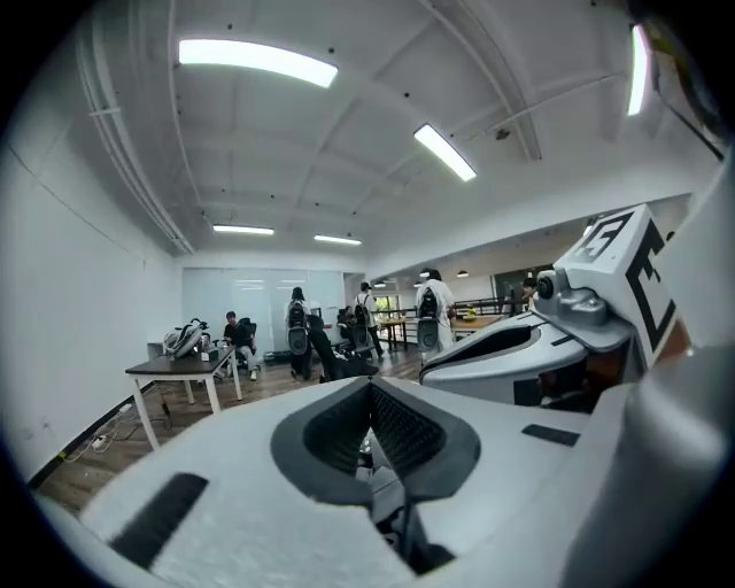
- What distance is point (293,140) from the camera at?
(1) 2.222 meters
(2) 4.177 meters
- 1
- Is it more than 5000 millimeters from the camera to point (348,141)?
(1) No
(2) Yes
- 1
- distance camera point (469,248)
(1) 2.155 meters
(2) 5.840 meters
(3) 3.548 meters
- 3
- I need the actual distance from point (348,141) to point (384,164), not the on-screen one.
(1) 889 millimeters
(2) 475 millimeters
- 1
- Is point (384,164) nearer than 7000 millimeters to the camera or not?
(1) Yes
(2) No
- 1
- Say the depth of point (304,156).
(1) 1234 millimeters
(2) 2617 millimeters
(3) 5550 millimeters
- 2
